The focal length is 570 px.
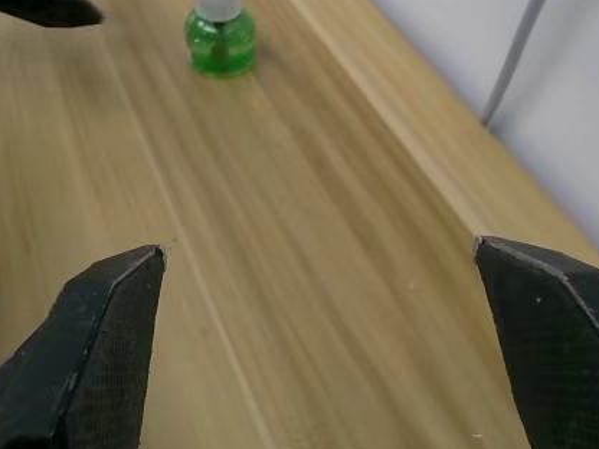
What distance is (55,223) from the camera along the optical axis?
28.9 centimetres

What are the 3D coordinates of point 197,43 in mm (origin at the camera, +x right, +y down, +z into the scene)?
(-64, -112, 344)

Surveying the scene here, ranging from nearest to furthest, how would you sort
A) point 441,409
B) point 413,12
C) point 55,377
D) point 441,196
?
1. point 55,377
2. point 441,409
3. point 441,196
4. point 413,12

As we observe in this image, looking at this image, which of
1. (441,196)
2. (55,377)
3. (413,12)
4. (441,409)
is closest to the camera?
(55,377)

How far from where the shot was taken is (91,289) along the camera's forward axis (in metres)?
0.08

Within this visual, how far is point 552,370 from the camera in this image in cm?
8.0

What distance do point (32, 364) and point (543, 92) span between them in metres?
0.32

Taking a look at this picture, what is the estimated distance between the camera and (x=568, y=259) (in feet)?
0.28

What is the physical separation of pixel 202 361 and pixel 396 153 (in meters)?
0.17

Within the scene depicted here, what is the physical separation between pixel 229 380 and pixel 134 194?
0.12 meters

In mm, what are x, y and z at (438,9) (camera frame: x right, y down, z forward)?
(92, -143, 373)

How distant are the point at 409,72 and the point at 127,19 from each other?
20.3 centimetres

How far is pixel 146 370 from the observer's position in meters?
0.09

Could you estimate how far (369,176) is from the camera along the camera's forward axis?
0.32 m

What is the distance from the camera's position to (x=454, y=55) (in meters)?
0.37

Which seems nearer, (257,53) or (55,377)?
(55,377)

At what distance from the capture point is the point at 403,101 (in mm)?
360

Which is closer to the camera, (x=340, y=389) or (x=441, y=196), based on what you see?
(x=340, y=389)

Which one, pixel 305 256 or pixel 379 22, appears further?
pixel 379 22

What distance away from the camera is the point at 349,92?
361 mm

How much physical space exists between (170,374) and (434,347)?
0.396 ft

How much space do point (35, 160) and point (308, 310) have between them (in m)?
0.18

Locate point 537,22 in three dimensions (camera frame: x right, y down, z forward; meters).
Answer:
(0.127, -0.108, 0.300)
